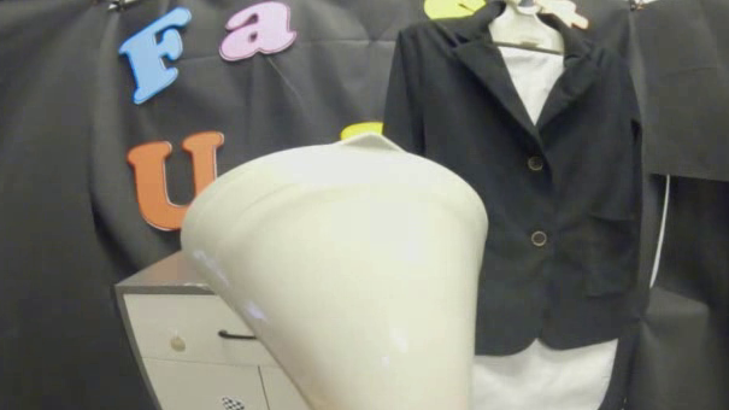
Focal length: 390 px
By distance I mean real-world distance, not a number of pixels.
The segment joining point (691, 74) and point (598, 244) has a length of 81.6 cm.
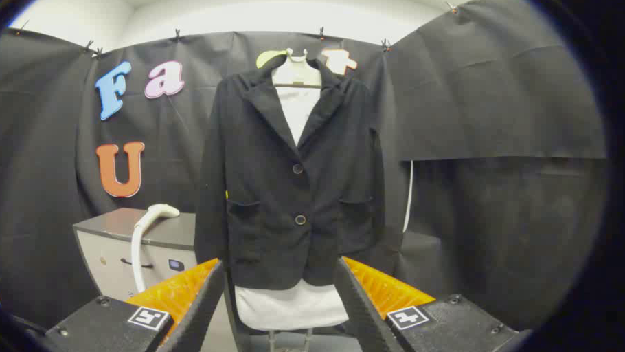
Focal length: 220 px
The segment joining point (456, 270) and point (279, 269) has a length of 75.0 cm.
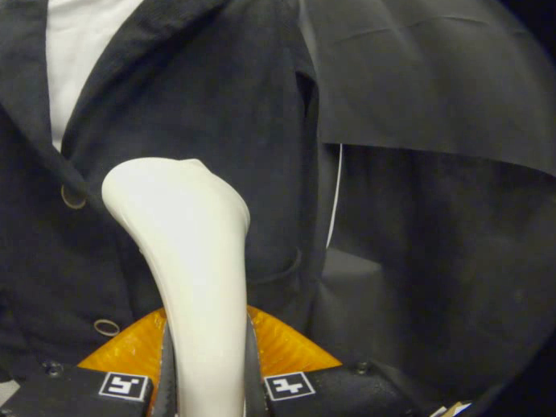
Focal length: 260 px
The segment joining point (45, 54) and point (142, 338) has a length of 18.7 cm.
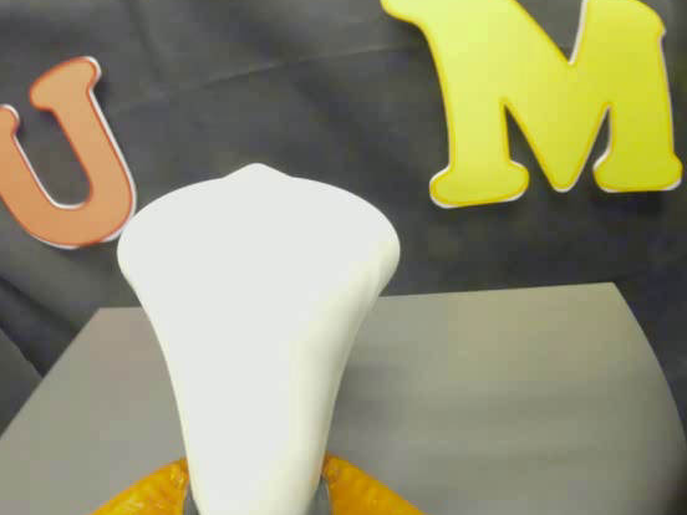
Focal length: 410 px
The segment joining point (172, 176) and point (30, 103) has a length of 23.5 cm.
